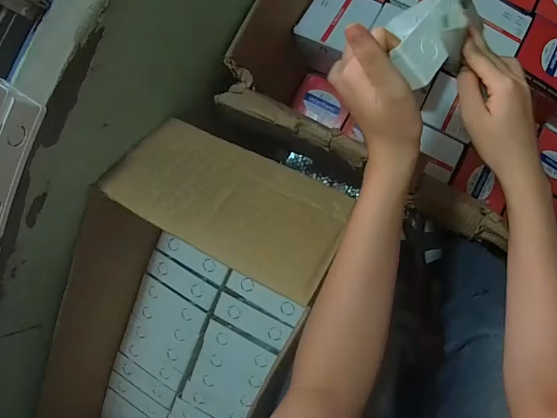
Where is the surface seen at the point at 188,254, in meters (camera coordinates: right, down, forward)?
(-0.142, 0.071, 0.637)

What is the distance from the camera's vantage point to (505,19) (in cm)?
59.0

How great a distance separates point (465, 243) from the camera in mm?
543

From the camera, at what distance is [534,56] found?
0.577 metres

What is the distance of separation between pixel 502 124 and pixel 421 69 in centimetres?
8.1

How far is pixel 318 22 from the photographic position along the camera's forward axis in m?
0.667

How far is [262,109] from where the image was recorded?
0.553 metres

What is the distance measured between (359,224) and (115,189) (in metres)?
0.284

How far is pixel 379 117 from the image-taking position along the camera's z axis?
0.300 meters

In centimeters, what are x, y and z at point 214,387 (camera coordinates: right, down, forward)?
(-10.8, 28.6, 62.1)

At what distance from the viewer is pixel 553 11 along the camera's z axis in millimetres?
566

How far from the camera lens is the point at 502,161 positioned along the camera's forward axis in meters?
0.306

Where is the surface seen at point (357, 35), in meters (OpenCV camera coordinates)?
(0.053, -0.122, 0.270)

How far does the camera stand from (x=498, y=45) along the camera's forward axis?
0.598 metres
